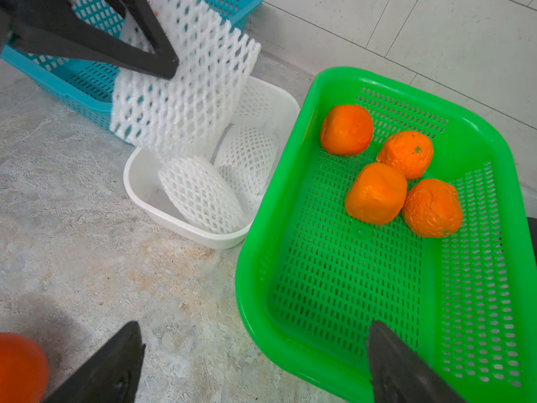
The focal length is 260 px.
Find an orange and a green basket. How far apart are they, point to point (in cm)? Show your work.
Orange: at (375, 197), depth ≈ 32.5 cm
Green basket: at (328, 271), depth ≈ 32.8 cm
Difference across the image ≈ 10.4 cm
Depth difference = 32.8 - 32.5 = 0.3 cm
Straight-line distance = √(difference across the image² + depth difference²) = √(10.4² + 0.3²) = 10.4 cm
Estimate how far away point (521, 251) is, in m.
0.266
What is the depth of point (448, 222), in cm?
31.9
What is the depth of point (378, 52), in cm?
46.9
